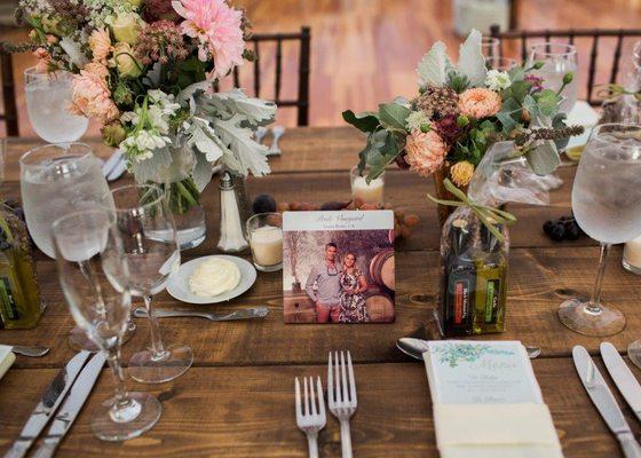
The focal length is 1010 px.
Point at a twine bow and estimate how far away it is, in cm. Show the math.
Location: (479, 210)
Edges: (428, 194), (513, 223)
Apparent size = √((513 − 428)² + (223 − 194)²) = 90 px
True size ≈ 9.1 cm
Depth = focal length × true size / apparent size = 1010 × 9.1 / 90 = 102.1 cm
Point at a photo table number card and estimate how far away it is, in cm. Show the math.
Location: (338, 267)
Edges: (326, 322), (350, 211)
Apparent size = √((350 − 326)² + (322 − 211)²) = 114 px
True size ≈ 12.4 cm
Depth = focal length × true size / apparent size = 1010 × 12.4 / 114 = 109.9 cm
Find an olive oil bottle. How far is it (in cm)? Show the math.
Location: (458, 283)
Edges: (456, 336), (460, 220)
Apparent size = √((460 − 456)² + (336 − 220)²) = 116 px
True size ≈ 12.2 cm
Depth = focal length × true size / apparent size = 1010 × 12.2 / 116 = 106.2 cm
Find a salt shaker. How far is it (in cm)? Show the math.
Location: (230, 218)
Edges: (226, 171), (234, 252)
Apparent size = √((234 − 226)² + (252 − 171)²) = 81 px
True size ≈ 10.2 cm
Depth = focal length × true size / apparent size = 1010 × 10.2 / 81 = 127.2 cm
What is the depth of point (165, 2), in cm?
115.7
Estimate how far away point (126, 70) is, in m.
1.12
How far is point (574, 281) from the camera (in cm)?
117.1
